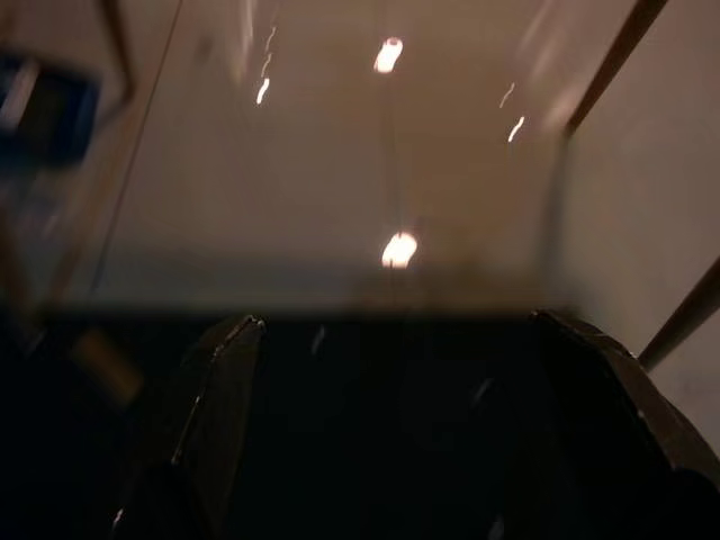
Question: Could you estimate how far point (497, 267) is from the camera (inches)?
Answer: approximately 33.0 inches

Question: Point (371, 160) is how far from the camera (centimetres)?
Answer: approximately 90.0 centimetres

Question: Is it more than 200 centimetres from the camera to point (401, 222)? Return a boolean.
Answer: false

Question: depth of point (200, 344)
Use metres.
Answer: approximately 0.089 metres

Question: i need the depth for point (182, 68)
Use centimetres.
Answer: approximately 90.5 centimetres

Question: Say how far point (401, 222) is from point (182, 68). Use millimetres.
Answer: approximately 527 millimetres

